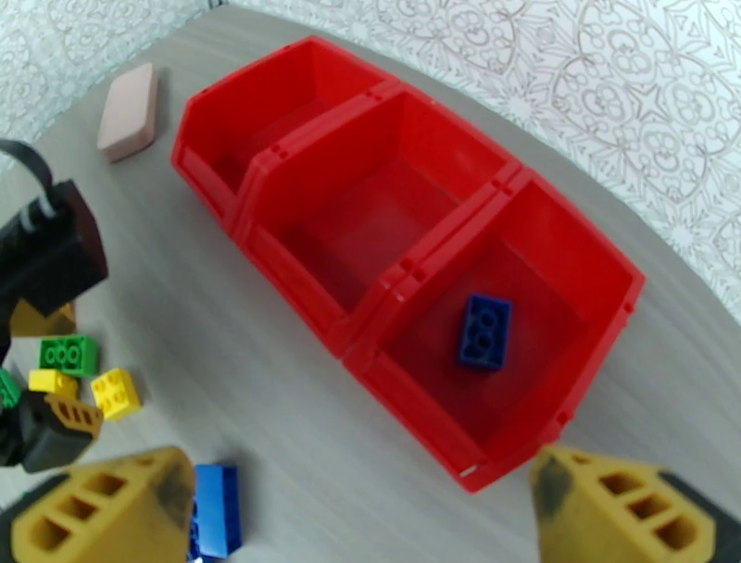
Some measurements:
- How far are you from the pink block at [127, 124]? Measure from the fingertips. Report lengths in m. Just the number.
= 0.431
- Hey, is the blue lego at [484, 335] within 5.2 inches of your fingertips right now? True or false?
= false
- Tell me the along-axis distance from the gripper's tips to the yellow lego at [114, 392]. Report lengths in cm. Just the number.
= 11.3
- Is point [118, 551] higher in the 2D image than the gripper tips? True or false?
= false
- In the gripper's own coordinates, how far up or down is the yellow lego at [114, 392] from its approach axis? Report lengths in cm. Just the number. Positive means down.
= 9.4
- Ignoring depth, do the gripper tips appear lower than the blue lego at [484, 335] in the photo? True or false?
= true
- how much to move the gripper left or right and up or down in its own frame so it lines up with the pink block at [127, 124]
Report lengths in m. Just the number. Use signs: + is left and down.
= (0.270, -0.089)
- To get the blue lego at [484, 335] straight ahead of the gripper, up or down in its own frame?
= down
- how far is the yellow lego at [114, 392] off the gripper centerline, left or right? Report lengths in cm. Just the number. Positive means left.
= 19.1
